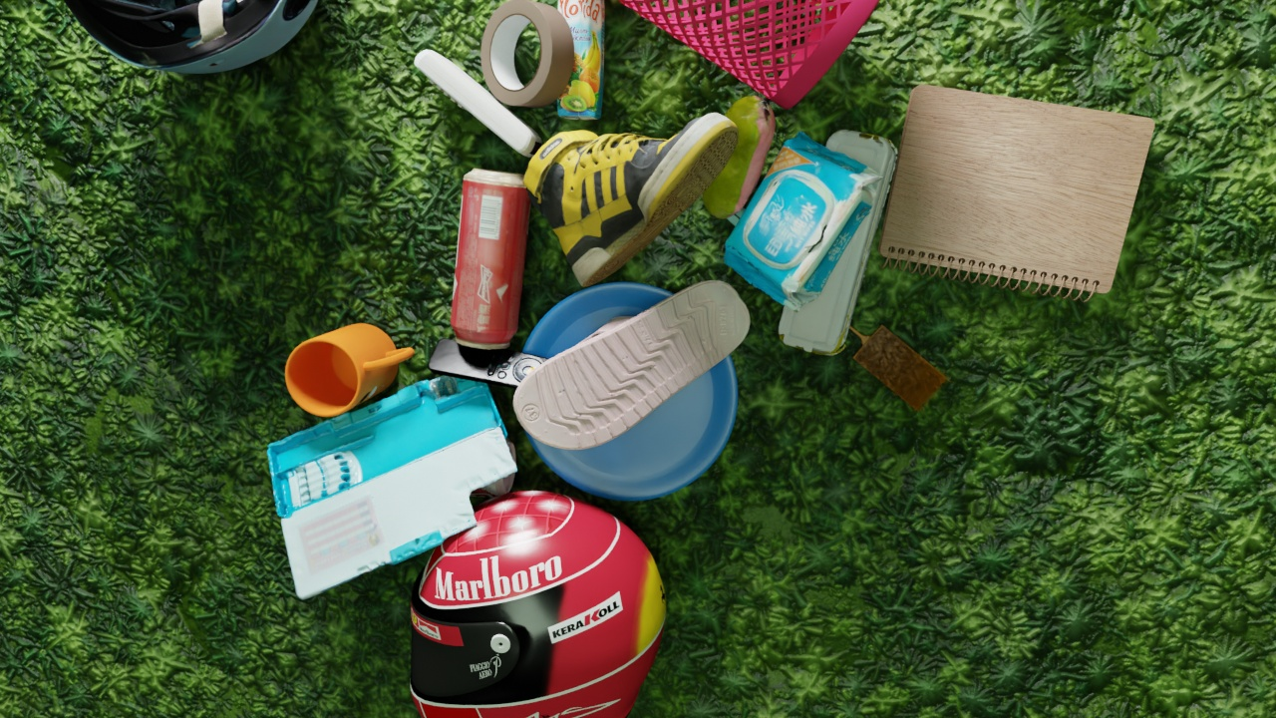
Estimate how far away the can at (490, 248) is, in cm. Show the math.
Opposite edges: (498, 171), (481, 348)
Real size ~ 17.4 cm
Apparent size = sqrt((498 - 481)**2 + (348 - 171)**2) = 178 px
Focal length ~ 910 px
Distance = focal length * real size / apparent size = 910 * 17.4 / 178 = 89.0 cm
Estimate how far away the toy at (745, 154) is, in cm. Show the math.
Opposite edges: (757, 96), (722, 218)
Real size ~ 11.4 cm
Apparent size = sqrt((757 - 722)**2 + (218 - 96)**2) = 127 px
Distance = focal length * real size / apparent size = 910 * 11.4 / 127 = 81.7 cm
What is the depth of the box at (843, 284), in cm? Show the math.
Opposite edges: (867, 134), (808, 351)
Real size ~ 21.3 cm
Apparent size = sqrt((867 - 808)**2 + (351 - 134)**2) = 225 px
Distance = focal length * real size / apparent size = 910 * 21.3 / 225 = 86.1 cm
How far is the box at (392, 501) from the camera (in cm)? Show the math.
Opposite edges: (281, 526), (506, 431)
Real size ~ 23.4 cm
Apparent size = sqrt((506 - 281)**2 + (526 - 431)**2) = 244 px
Distance = focal length * real size / apparent size = 910 * 23.4 / 244 = 87.3 cm
